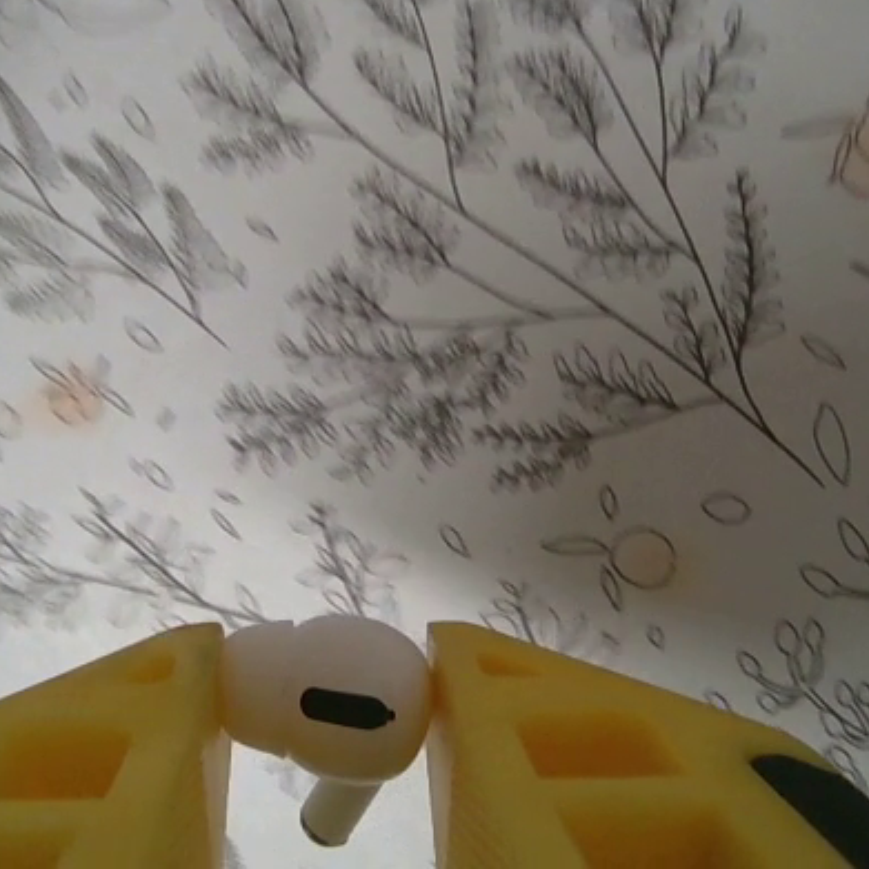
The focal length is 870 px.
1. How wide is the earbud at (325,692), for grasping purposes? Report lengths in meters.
0.017
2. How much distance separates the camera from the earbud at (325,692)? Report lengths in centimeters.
8.0
